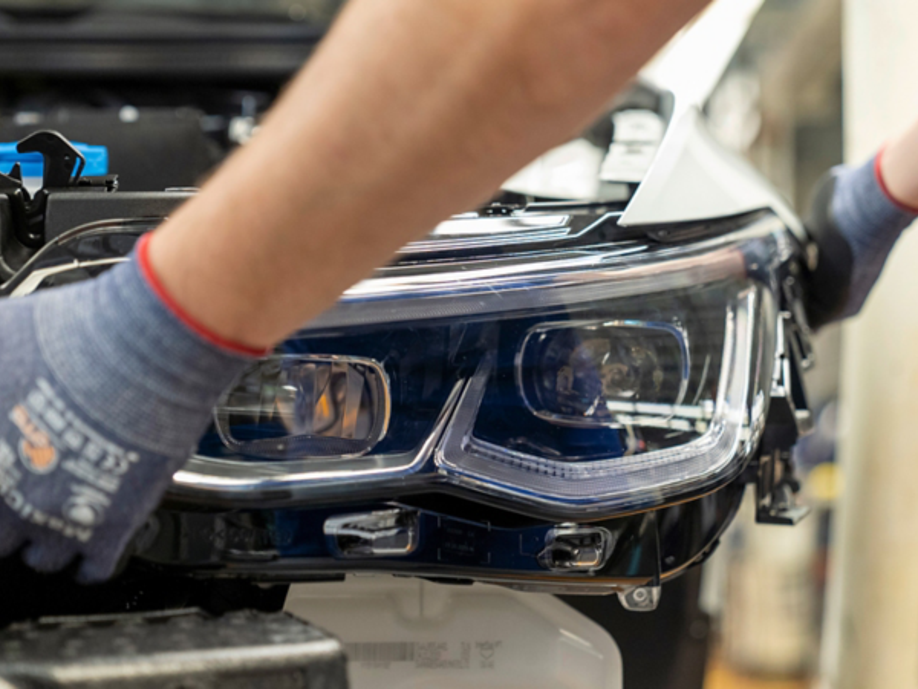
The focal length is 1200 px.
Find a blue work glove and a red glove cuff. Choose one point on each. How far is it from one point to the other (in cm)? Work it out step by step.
Blue work glove: pixel (71, 415), depth ≈ 70.6 cm
Red glove cuff: pixel (184, 313), depth ≈ 68.0 cm
Difference across the image ≈ 9.3 cm
Depth difference = 70.6 − 68.0 = 2.6 cm
Distance = √(difference across the image² + depth difference²) = √(9.3² + 2.6²) = 9.7 cm
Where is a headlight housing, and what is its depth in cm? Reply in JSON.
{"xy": [502, 371], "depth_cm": 85.2}
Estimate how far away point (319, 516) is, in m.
0.829
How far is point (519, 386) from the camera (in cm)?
85.6
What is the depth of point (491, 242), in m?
0.856
